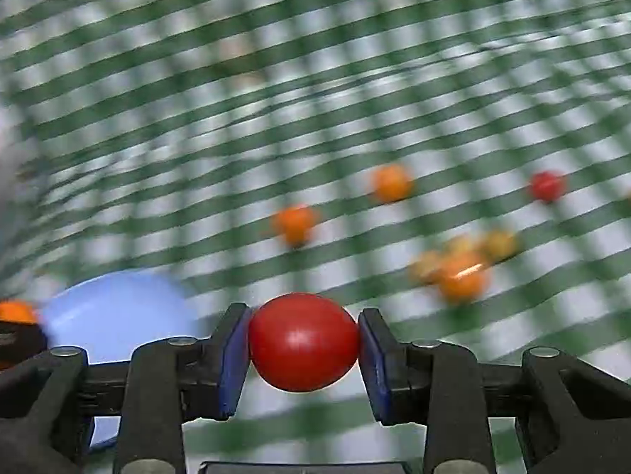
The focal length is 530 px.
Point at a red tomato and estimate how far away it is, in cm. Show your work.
Pixel: (300, 338)
Edges: (296, 292), (312, 390)
Size in the image = √((312 − 296)² + (390 − 292)²) = 99 px
Real size ≈ 2.5 cm
Depth = focal length × real size / size in the image = 530 × 2.5 / 99 = 13.4 cm
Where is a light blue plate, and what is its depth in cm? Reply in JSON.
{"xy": [115, 313], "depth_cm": 46.7}
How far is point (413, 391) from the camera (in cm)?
9.2
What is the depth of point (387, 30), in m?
0.721
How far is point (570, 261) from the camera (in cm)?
38.4
